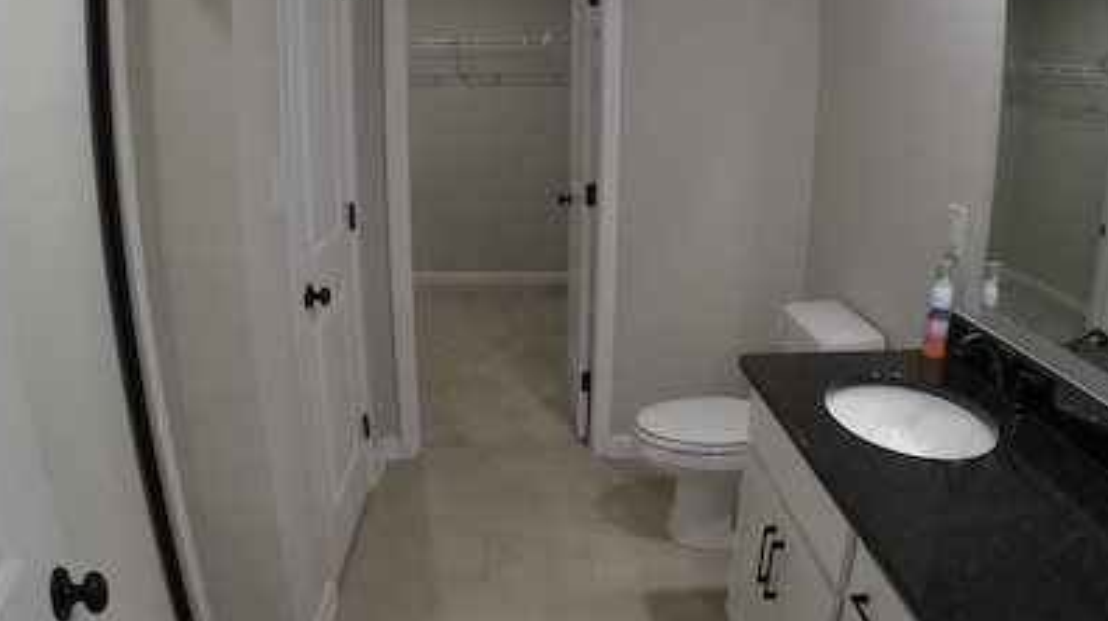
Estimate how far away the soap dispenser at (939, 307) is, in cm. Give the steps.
Edges: (948, 255), (931, 359)
Actual size ≈ 26.2 cm
Size in pixels = √((948 - 931)² + (359 - 255)²) = 105 px
Focal length ≈ 710 px
Depth = focal length · actual size / size in pixels = 710 · 26.2 / 105 = 177.2 cm
